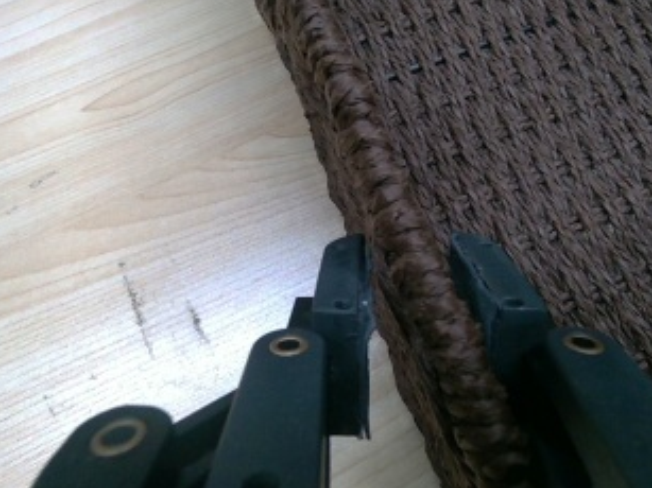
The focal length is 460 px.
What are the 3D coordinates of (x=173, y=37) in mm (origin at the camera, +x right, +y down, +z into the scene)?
(-76, -103, 236)

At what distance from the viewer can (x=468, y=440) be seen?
0.075 m

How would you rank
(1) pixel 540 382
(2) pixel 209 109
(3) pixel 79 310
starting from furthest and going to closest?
1. (2) pixel 209 109
2. (3) pixel 79 310
3. (1) pixel 540 382

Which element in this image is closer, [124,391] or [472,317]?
[472,317]

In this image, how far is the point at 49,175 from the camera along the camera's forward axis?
0.714 ft

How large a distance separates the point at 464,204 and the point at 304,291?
76mm

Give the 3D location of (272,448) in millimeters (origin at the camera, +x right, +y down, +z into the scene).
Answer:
(-6, 24, 54)

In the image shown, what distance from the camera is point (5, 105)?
23.0 cm

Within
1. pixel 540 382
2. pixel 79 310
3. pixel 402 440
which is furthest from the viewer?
pixel 79 310

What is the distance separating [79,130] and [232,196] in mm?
82

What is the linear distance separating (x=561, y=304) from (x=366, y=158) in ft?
0.427

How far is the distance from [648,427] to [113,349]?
189 millimetres

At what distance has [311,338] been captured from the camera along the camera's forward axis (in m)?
0.075

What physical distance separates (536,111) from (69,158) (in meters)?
0.215

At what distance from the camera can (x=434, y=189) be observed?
19.4 cm

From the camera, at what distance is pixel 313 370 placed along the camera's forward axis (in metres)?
0.068

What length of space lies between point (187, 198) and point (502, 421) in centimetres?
17.1

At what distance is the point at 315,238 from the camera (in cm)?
20.0

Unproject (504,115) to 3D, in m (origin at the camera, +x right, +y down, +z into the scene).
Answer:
(0.081, -0.058, 0.202)

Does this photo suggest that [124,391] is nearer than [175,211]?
Yes

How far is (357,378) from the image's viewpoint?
8.0 centimetres

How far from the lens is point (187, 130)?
0.721ft
